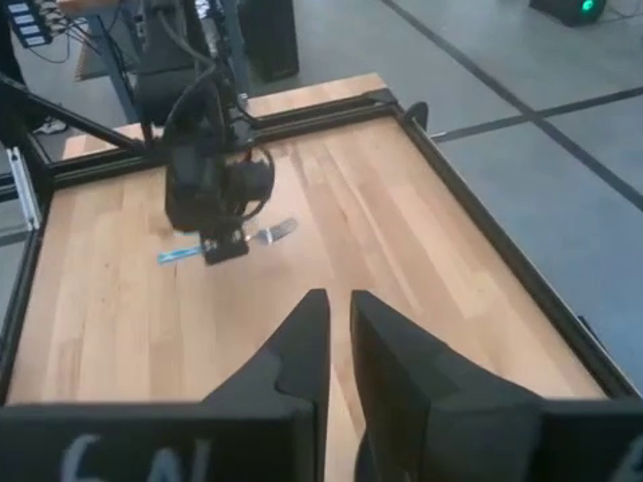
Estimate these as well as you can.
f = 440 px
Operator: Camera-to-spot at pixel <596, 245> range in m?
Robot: 1.70m
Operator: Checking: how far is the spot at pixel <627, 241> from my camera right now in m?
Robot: 1.70m
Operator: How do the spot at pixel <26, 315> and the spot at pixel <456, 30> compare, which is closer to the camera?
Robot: The spot at pixel <26, 315>
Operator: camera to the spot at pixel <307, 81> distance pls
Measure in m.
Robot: 2.70m
